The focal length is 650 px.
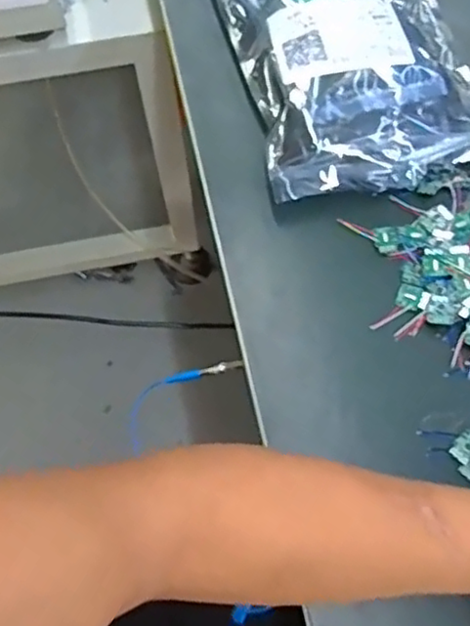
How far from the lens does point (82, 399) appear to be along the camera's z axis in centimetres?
120.8

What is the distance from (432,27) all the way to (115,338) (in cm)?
83.4

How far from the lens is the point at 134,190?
1.381m

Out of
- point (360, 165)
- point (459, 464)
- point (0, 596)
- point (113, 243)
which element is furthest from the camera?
point (113, 243)

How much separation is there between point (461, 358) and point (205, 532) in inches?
8.34

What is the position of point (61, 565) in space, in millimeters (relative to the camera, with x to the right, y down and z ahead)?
(-64, 93, 246)

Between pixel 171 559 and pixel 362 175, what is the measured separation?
0.945 feet

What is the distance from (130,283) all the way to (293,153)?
0.803 meters

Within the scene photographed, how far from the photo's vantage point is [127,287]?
122.2cm

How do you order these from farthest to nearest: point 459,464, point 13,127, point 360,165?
point 13,127 > point 360,165 > point 459,464

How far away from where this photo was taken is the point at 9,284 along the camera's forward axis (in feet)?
3.745

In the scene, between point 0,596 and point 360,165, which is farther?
point 360,165

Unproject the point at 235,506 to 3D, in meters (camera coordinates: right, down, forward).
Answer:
(0.000, 0.092, 0.319)

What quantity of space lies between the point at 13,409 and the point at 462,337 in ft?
3.129

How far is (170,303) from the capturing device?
4.032 feet

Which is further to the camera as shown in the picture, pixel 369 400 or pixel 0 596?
pixel 369 400

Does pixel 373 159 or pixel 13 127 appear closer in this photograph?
pixel 373 159

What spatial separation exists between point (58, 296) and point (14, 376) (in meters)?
0.163

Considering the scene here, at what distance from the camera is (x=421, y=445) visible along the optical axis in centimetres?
41.4

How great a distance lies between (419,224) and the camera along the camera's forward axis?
457mm

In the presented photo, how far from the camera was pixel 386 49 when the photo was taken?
472mm

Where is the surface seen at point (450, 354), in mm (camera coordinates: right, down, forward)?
(141, 26, 428)

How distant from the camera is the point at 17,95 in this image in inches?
50.87
